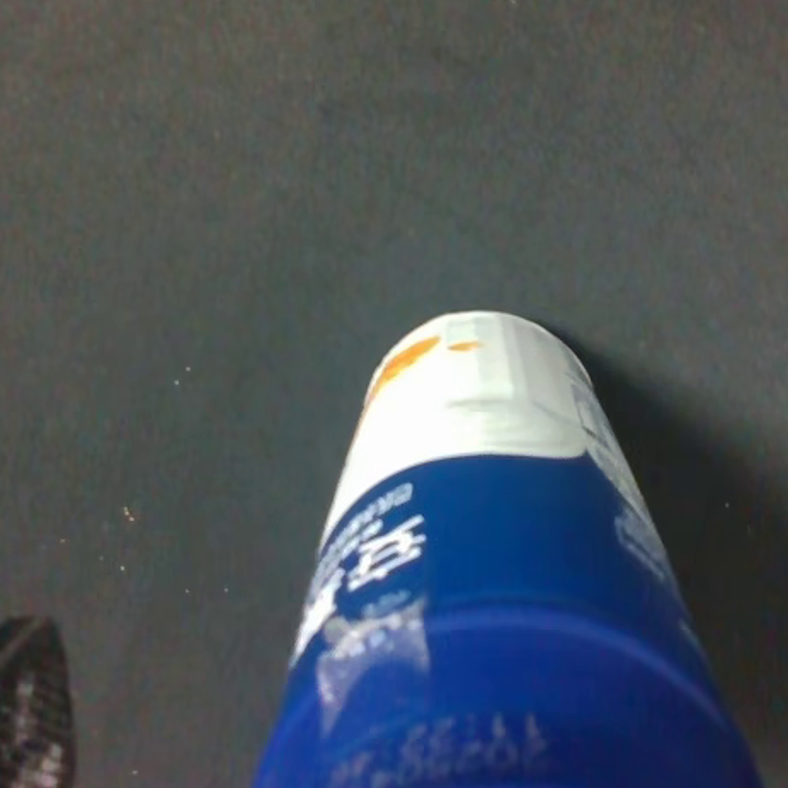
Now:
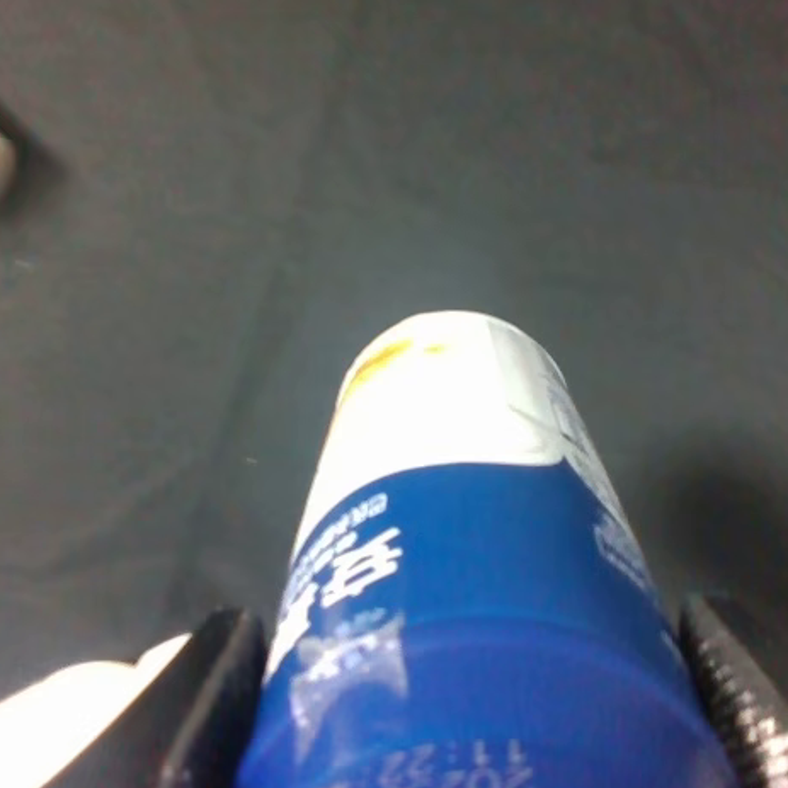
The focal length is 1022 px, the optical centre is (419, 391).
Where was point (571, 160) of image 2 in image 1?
out of view
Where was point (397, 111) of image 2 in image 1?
out of view
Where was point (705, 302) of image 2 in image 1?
[613, 91]
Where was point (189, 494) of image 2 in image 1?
out of view
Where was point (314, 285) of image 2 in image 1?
out of view
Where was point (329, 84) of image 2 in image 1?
out of view
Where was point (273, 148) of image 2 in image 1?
out of view
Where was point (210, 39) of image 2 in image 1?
out of view
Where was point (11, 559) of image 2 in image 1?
out of view
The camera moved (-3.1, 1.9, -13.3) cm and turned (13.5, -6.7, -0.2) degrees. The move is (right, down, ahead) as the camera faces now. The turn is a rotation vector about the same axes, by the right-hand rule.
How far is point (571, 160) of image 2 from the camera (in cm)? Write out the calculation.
Match in image 1: out of view, so can't triangulate
Depth by eye ≈ 35.3 cm
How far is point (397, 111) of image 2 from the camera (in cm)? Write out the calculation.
Match in image 1: out of view, so can't triangulate
Depth by eye ≈ 36.0 cm
